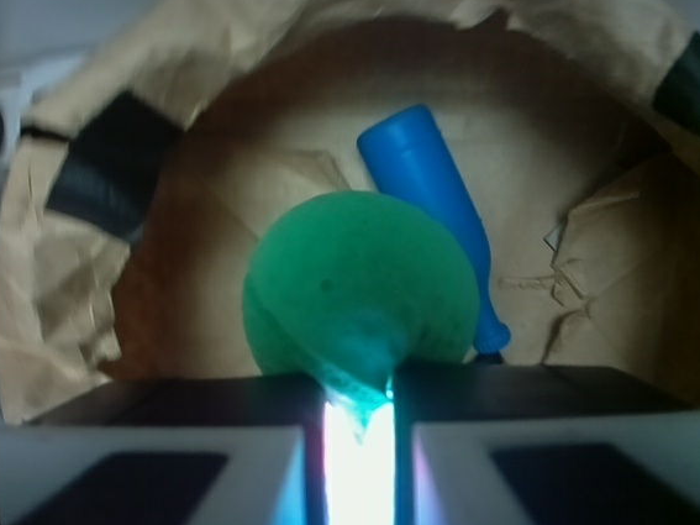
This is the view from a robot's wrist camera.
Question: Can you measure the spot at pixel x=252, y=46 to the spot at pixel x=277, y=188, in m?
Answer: 0.10 meters

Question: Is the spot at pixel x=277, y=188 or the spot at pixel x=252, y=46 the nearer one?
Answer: the spot at pixel x=252, y=46

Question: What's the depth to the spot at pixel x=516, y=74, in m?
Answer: 0.17 meters

